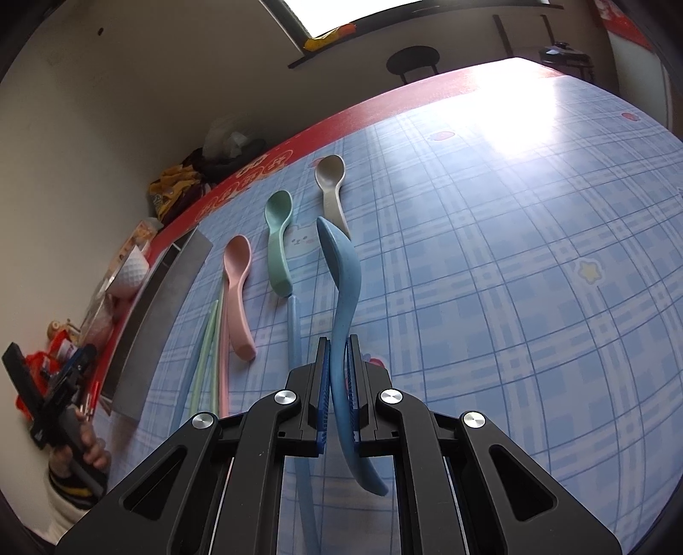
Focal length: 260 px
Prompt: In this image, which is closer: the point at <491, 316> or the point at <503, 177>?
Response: the point at <491, 316>

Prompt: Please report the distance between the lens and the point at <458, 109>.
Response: About 258 mm from the camera.

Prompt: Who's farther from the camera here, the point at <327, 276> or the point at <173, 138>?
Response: The point at <173, 138> is more distant.

